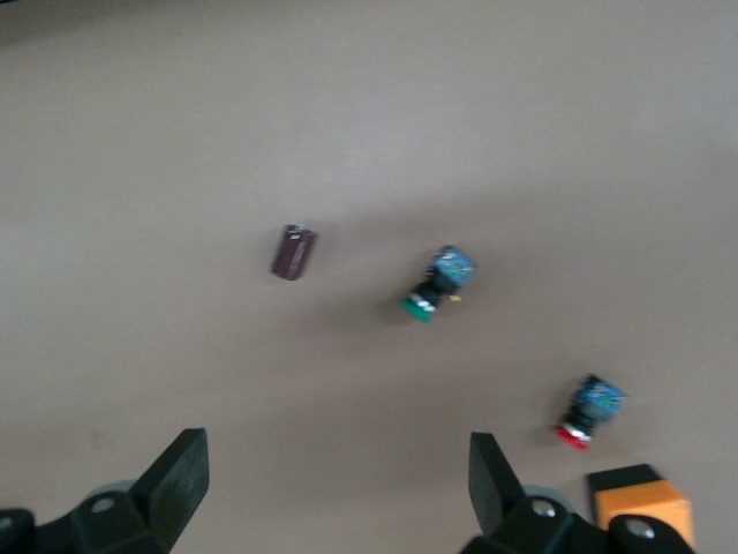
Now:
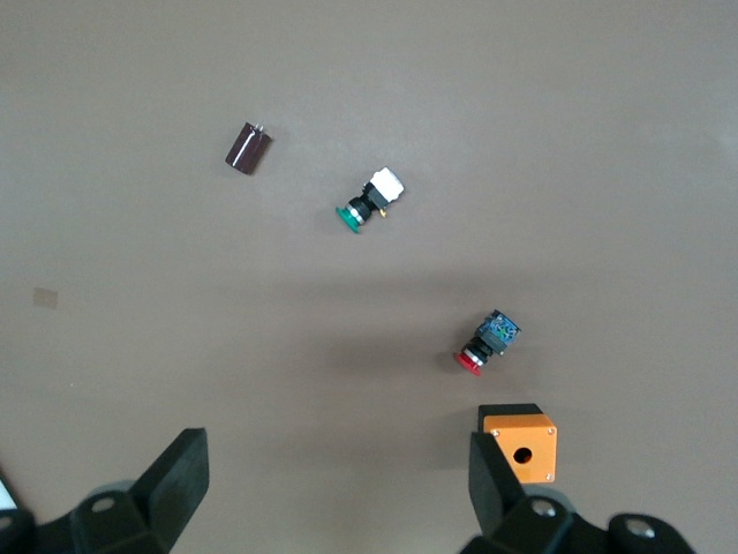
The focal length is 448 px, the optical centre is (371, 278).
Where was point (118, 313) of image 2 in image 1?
hidden
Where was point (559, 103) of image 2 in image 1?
[634, 138]
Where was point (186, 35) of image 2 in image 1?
[201, 139]
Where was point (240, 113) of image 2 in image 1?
[276, 214]
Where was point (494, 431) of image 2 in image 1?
[615, 513]
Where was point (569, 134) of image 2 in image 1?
[649, 171]
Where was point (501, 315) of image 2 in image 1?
[599, 383]
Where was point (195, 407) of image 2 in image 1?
[280, 525]
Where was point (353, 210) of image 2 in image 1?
[420, 299]
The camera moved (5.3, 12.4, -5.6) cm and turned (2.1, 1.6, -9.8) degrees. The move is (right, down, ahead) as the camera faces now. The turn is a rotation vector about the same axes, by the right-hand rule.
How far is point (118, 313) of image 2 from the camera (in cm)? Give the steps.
In image 1: hidden, so can't triangulate
Depth: about 55.4 cm
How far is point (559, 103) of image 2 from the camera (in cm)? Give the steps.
In image 1: (634, 138)
Lens distortion: small
Corrected for the turn = (634, 138) rotated by (-2.1, -1.6, 9.8) degrees = (633, 202)
Disparity in y = 202 - 103 = 99 px
Pixels from centre = 202 - 278 = -76 px
Depth = (focal length * move down - pixels from centre * move ahead) / disparity = (448 * 12.4 - (-76) * (-5.6)) / 99 = (5555.2 - 425.6) / 99 = 5129.6 / 99 = 51.8 cm
